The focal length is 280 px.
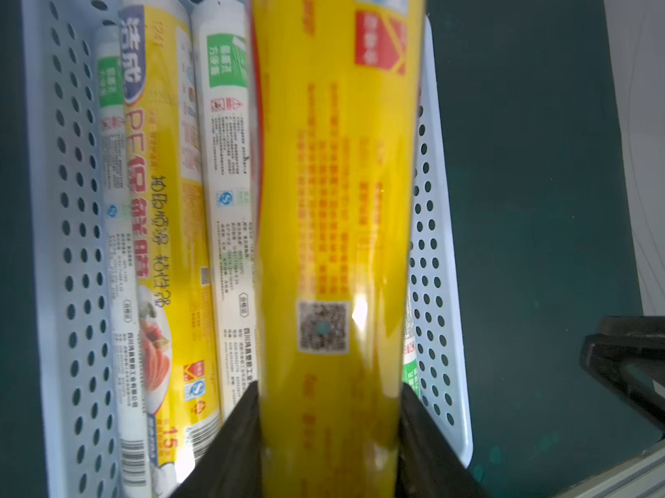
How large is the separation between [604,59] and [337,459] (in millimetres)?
584

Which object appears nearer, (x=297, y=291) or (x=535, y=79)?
(x=297, y=291)

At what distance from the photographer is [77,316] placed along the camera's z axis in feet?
0.508

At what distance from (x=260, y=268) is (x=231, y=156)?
120 millimetres

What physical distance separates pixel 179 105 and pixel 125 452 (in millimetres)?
203

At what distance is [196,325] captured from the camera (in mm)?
160

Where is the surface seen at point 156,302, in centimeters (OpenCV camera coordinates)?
(-9.5, 2.7, 15.0)

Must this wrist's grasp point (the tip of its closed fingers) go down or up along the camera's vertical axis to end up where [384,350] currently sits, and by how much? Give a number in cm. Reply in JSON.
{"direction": "up", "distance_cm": 2.6}

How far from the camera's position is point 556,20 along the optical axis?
0.363m

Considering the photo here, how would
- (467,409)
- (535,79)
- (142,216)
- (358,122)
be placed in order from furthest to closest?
(535,79), (467,409), (142,216), (358,122)

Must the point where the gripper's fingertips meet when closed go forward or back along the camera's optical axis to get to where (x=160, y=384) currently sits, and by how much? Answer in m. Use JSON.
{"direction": "forward", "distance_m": 0.056}

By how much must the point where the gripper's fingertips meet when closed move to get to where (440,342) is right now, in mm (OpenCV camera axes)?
(88, 22, 131)

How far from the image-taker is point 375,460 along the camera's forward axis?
69 mm

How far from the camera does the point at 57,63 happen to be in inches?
5.94

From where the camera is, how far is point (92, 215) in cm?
17.3

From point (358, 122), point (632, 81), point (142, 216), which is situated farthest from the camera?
point (632, 81)

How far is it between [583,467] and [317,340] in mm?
497

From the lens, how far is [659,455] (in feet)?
1.282

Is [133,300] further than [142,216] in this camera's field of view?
Yes

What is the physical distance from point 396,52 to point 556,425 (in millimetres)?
458

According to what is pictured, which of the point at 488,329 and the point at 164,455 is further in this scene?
the point at 488,329

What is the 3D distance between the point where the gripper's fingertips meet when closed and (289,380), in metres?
0.037

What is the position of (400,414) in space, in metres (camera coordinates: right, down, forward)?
(0.019, 0.044, 0.080)

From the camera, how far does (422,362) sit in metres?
0.254

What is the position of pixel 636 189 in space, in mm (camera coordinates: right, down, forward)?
(438, -81, 401)

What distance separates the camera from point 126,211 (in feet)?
0.571

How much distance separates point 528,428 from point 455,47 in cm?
42.5
